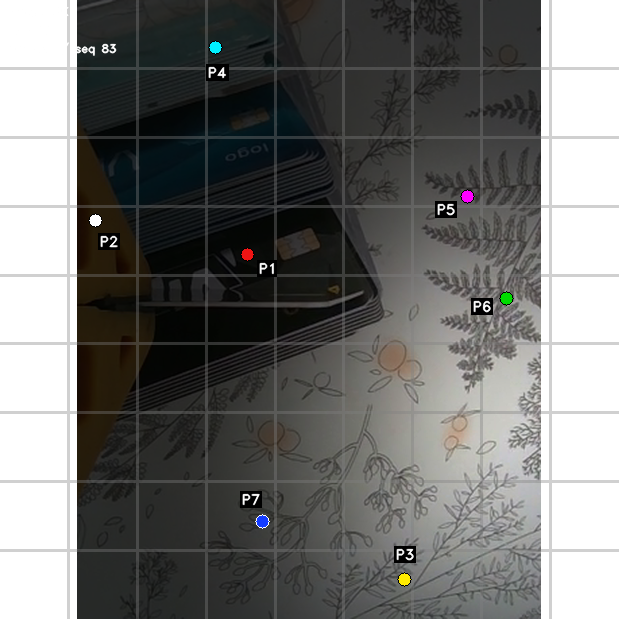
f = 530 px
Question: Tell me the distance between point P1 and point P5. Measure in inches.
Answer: 4.3 inches

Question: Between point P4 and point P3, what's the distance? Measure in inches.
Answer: 8.8 inches

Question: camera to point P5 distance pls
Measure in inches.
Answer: 8.2 inches

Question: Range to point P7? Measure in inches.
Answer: 8.7 inches

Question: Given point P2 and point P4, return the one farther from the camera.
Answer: Point P4

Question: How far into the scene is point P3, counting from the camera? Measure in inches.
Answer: 9.3 inches

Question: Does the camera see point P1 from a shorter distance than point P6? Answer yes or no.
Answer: Yes

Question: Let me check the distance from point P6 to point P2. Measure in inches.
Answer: 7.3 inches

